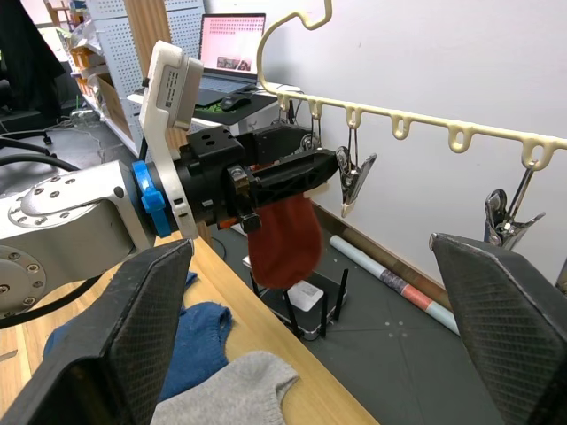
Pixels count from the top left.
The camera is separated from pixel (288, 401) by 32.0 cm.
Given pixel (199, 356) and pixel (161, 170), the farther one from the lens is pixel (199, 356).
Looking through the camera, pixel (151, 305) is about 7.4 cm away.
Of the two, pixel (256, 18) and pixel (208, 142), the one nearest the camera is pixel (208, 142).
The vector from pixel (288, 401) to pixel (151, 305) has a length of 29.4 cm.
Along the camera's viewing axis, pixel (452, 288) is 9.7 cm out.
